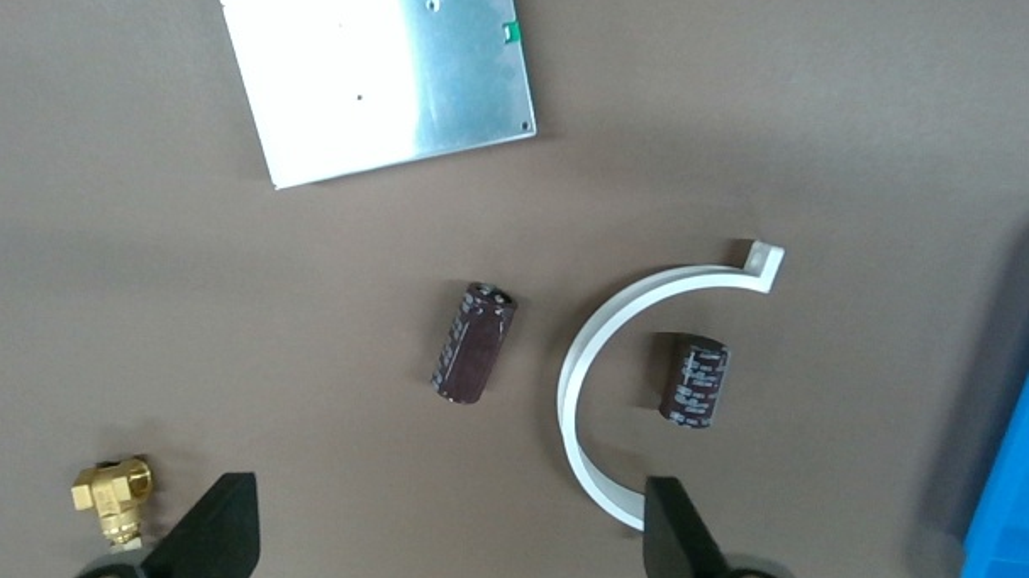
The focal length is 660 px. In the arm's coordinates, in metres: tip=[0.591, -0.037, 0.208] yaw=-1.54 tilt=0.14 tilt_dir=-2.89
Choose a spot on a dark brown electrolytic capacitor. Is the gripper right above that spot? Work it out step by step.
Dark brown electrolytic capacitor: at (483, 316)
Going straight down, the gripper lands at: (461, 298)
Offset right in the picture ≈ 0.012 m
Offset up in the picture ≈ -0.008 m
Picture right, in the arm's axes = (cos(yaw), sin(yaw)) = (cos(-1.54), sin(-1.54)) = (0.031, -1.000)
Picture up, in the arm's axes = (-sin(yaw), cos(yaw)) = (1.000, 0.031)
Move = offset right × picture right + offset up × picture up = 0.012 × (0.031, -1.000) + (-0.008) × (1.000, 0.031) = (-0.008, -0.012) m
New position = tip + move = (0.591, -0.037) + (-0.008, -0.012) = (0.583, -0.049) m
Length of the move = √((-0.008)² + (-0.012)²) = 0.014 m
Lined up (within 0.02 m)? 0.014 < 0.02, so yes
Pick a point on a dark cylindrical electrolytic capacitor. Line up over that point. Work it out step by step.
Dark cylindrical electrolytic capacitor: at (699, 358)
Going straight down, the gripper lands at: (461, 298)
Offset right in the picture ≈ 0.128 m
Offset up in the picture ≈ -0.035 m
Picture right, in the arm's axes = (cos(yaw), sin(yaw)) = (cos(-1.54), sin(-1.54)) = (0.031, -1.000)
Picture up, in the arm's axes = (-sin(yaw), cos(yaw)) = (1.000, 0.031)
Move = offset right × picture right + offset up × picture up = 0.128 × (0.031, -1.000) + (-0.035) × (1.000, 0.031) = (-0.031, -0.129) m
New position = tip + move = (0.591, -0.037) + (-0.031, -0.129) = (0.560, -0.166) m
Length of the move = √((-0.031)² + (-0.129)²) = 0.133 m
Lined up before the move (within 0.02 m)? 0.133 ≥ 0.02, so no
